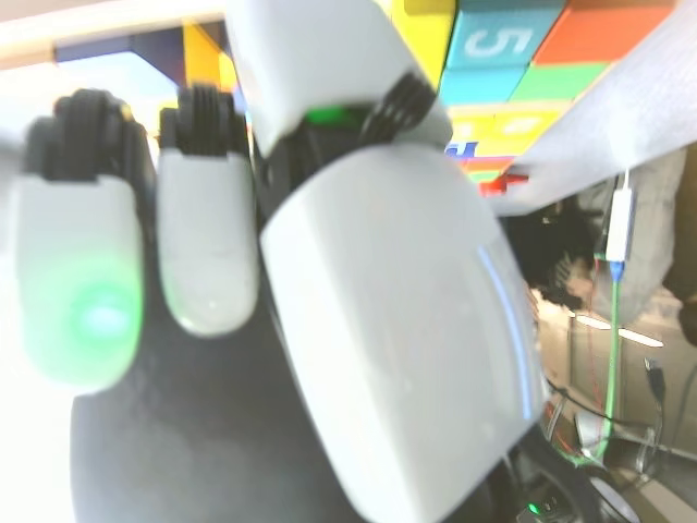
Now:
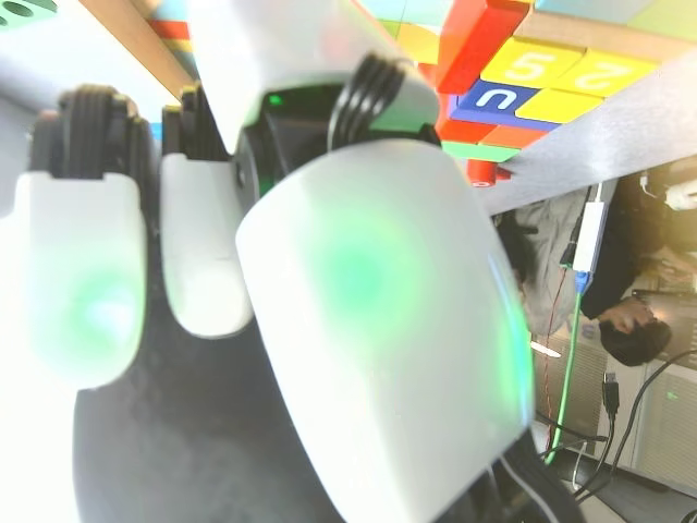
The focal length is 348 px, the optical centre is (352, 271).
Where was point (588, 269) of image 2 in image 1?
[622, 258]
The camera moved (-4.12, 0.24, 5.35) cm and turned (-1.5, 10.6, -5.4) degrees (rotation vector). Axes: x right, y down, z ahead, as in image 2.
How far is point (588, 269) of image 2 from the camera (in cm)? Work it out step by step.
Match in image 1: (622, 258)
Lens distortion: too large to triangulate
Depth ≈ 43.6 cm
